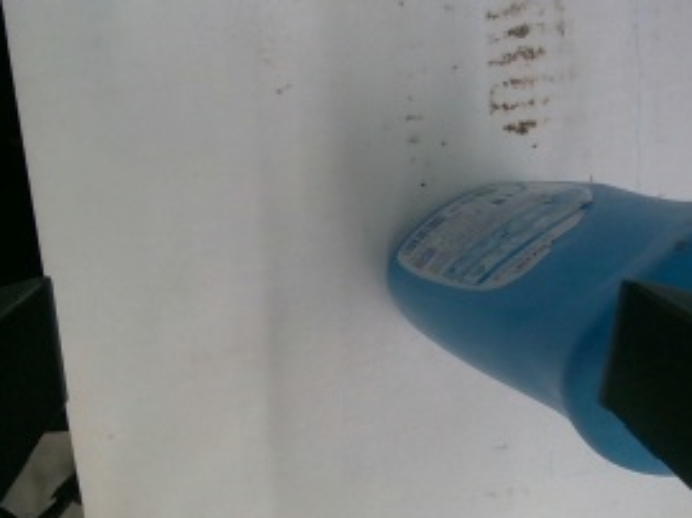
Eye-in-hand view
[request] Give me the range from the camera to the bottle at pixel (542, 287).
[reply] 175 mm
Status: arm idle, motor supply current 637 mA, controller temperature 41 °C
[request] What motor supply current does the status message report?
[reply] The reported motor supply current is 637 mA.
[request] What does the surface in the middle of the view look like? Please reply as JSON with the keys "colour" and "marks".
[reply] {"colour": "white", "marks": "brown smudges and specks"}
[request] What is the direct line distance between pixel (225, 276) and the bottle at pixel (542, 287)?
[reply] 149 mm
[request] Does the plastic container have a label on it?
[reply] Yes, there is a label with printed text on it.
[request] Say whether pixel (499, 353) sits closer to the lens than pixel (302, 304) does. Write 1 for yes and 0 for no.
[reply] 1
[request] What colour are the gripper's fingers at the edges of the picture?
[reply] The gripper's fingers are black.
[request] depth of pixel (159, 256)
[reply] 258 mm
